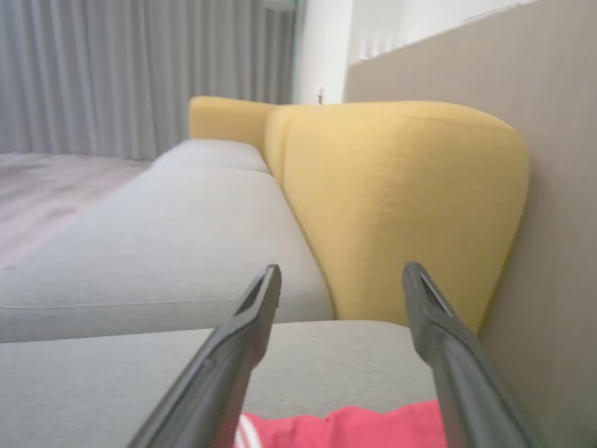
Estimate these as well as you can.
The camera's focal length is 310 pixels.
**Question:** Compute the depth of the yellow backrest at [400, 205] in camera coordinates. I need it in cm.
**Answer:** 47.2 centimetres

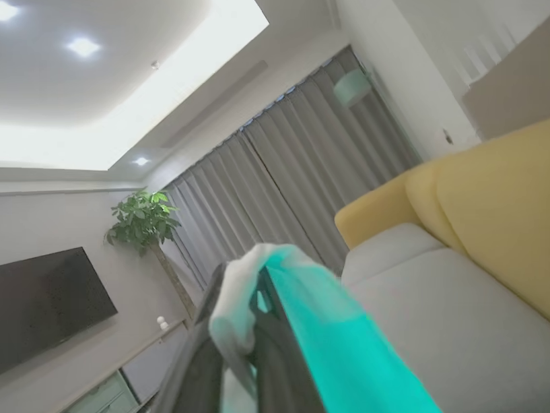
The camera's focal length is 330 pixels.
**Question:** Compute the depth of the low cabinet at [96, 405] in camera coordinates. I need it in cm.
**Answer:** 199.2 centimetres

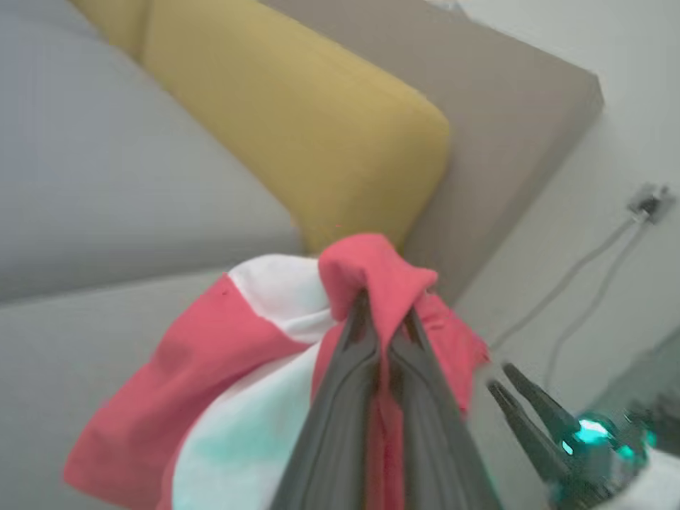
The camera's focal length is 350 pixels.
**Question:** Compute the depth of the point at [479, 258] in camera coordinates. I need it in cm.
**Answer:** 94.7 centimetres

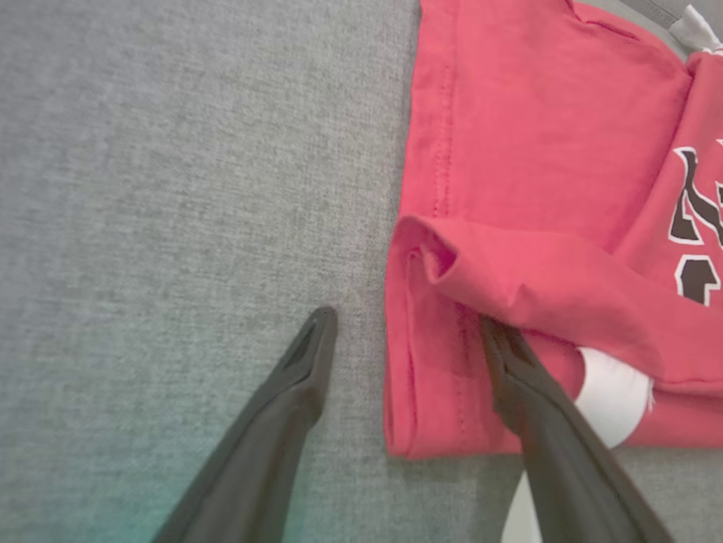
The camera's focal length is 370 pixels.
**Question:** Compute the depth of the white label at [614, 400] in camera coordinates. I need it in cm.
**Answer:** 9.4 centimetres

